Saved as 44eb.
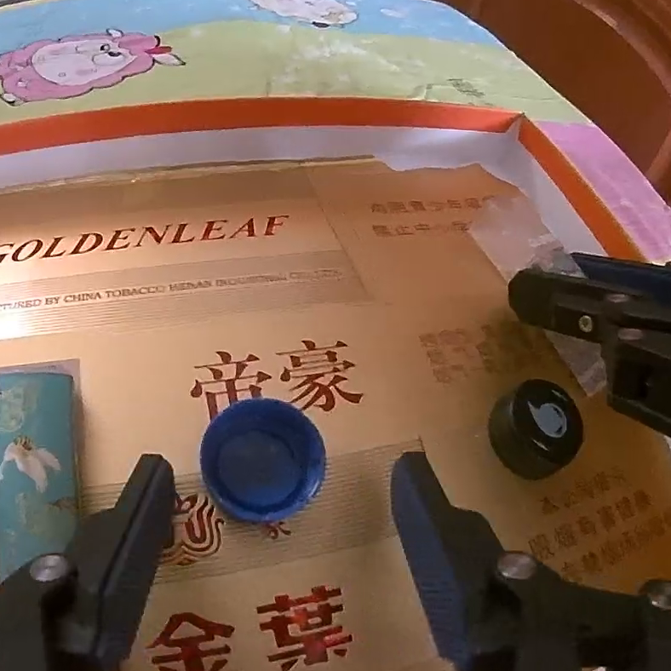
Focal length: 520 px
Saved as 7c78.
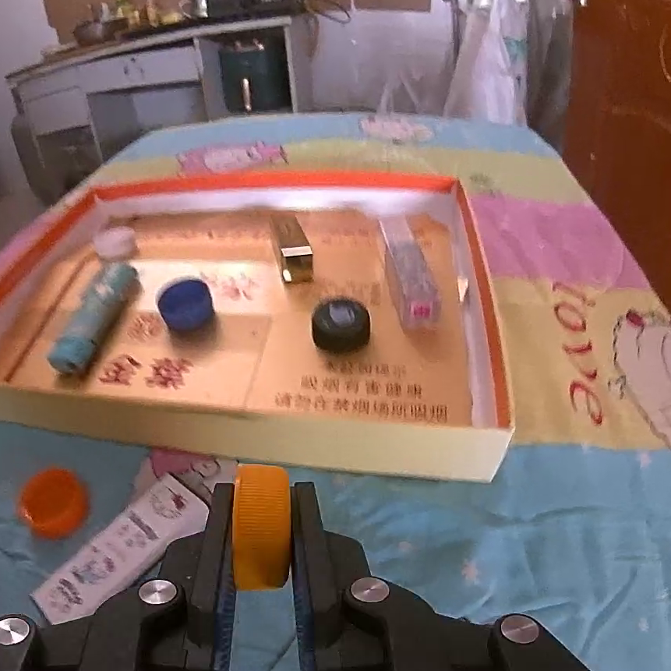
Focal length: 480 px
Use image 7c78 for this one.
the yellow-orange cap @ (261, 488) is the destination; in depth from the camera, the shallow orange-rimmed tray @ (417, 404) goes closer
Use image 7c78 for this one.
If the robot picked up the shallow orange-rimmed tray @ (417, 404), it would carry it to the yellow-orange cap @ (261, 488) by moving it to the left in the frame.
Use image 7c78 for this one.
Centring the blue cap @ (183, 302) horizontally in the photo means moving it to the right.
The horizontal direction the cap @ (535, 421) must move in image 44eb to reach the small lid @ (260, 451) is left.
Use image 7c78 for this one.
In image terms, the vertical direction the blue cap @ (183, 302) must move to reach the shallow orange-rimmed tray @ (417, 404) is down.
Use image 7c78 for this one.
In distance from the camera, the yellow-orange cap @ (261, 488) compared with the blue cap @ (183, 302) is closer.
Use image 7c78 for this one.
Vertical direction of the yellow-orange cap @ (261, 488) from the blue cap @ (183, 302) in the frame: down
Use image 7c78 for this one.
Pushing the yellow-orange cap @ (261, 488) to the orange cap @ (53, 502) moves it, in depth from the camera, farther
